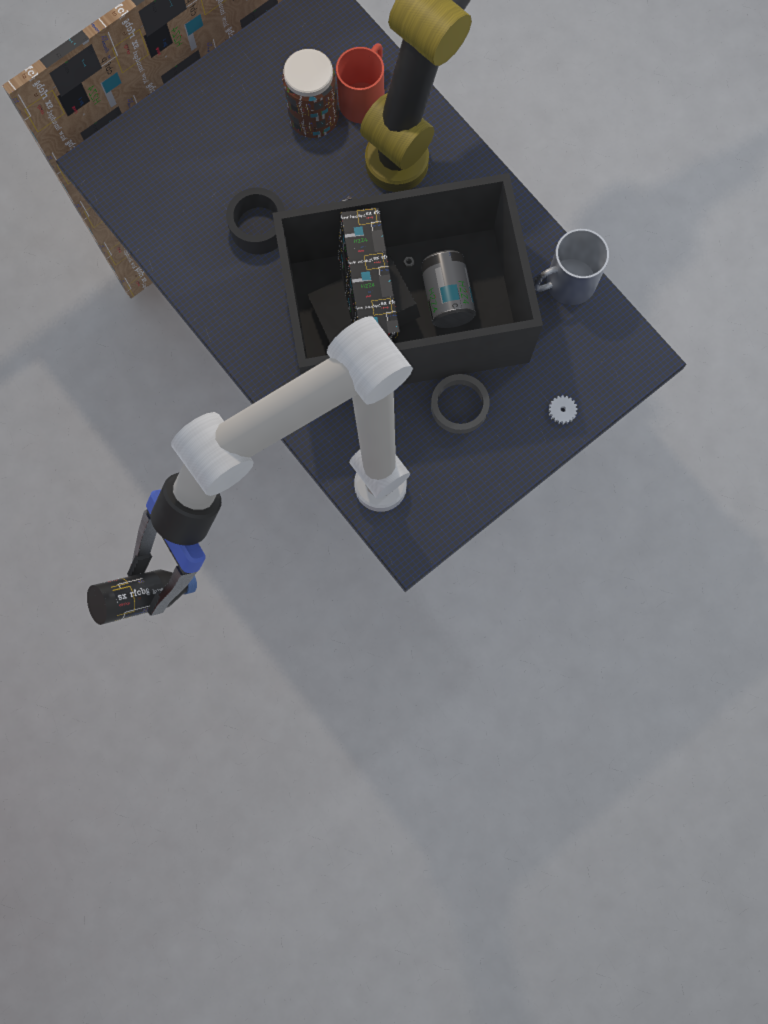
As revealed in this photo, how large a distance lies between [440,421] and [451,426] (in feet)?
0.07

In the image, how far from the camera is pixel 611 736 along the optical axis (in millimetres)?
2314

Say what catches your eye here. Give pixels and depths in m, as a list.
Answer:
- can (448, 289): 1.795 m
- jar (310, 93): 1.804 m

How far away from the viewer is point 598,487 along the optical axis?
242.4cm

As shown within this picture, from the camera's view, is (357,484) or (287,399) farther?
(357,484)

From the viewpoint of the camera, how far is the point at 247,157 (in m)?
1.93

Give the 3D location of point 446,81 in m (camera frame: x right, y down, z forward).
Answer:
(0.150, -1.034, 2.629)

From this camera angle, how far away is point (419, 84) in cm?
169.1

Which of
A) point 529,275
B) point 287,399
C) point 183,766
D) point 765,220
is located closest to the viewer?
point 287,399

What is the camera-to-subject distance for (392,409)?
1344 millimetres

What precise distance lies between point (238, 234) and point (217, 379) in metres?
0.67

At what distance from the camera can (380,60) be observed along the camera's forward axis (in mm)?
1853

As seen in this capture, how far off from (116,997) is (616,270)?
1.91 m

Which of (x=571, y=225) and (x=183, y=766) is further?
(x=571, y=225)

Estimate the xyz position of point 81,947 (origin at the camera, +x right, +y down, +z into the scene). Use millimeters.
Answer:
(-618, 890, 2237)

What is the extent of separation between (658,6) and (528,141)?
485 millimetres

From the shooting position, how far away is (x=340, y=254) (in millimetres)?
1802

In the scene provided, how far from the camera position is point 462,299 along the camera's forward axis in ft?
5.89
